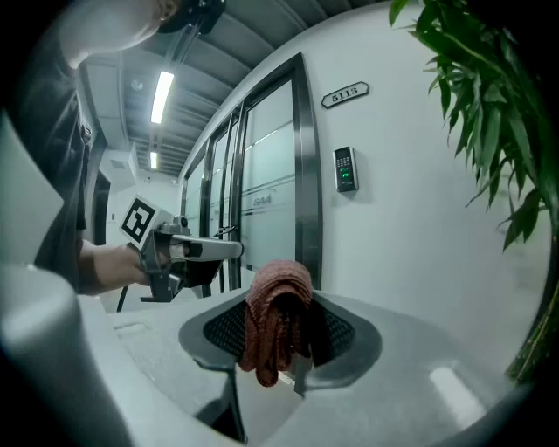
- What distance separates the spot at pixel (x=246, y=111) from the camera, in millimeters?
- about 1202 millimeters
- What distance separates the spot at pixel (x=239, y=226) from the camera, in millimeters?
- about 1118 millimeters
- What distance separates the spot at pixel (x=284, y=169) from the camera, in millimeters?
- about 818 millimeters
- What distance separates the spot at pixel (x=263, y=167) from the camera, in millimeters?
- about 961 millimeters
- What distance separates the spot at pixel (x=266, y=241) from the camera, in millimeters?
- about 890 millimeters
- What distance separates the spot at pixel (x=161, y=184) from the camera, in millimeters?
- about 3485 millimeters
